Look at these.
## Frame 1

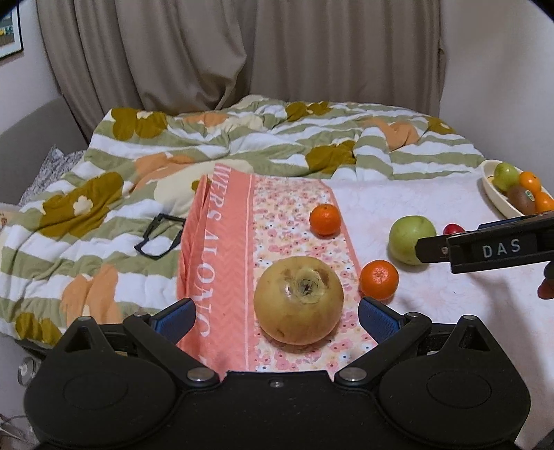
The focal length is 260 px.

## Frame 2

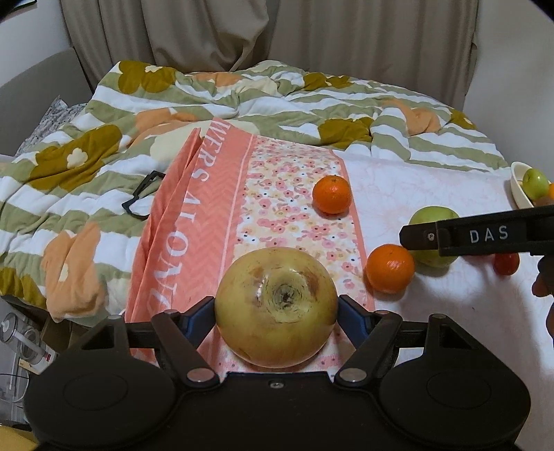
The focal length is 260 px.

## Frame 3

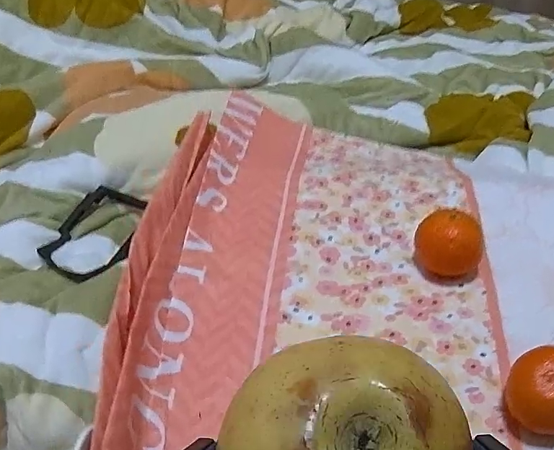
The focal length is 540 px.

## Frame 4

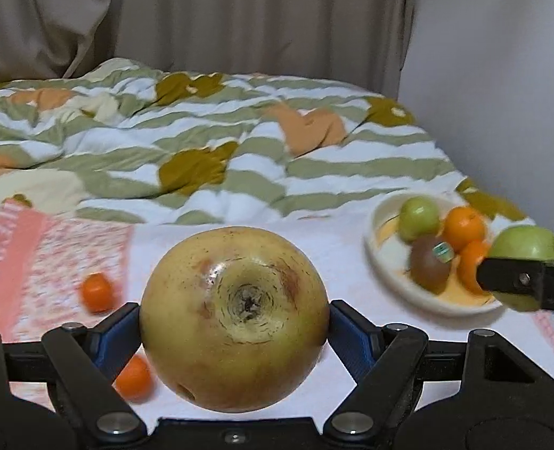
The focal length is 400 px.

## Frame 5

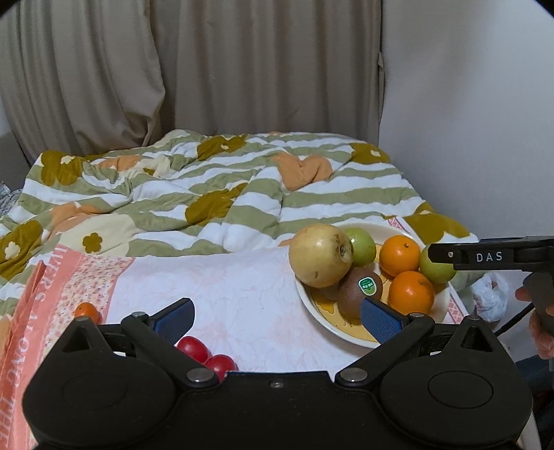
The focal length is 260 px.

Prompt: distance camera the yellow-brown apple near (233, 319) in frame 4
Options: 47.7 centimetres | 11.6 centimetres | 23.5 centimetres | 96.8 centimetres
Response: 11.6 centimetres

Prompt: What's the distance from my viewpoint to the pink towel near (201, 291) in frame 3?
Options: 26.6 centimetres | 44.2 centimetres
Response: 26.6 centimetres

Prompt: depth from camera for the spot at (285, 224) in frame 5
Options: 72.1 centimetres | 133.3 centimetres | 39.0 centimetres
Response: 72.1 centimetres

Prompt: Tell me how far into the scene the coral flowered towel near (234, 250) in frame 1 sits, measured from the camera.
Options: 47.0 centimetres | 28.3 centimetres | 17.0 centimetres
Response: 28.3 centimetres

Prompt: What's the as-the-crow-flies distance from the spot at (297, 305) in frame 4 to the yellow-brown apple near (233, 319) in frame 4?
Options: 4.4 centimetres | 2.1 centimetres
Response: 2.1 centimetres

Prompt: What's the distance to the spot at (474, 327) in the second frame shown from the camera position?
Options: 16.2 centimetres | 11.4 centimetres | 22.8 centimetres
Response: 16.2 centimetres

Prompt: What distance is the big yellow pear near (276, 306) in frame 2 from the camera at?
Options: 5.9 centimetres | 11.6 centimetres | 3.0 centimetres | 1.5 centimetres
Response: 11.6 centimetres

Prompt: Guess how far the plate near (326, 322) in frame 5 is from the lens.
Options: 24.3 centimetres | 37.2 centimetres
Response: 24.3 centimetres

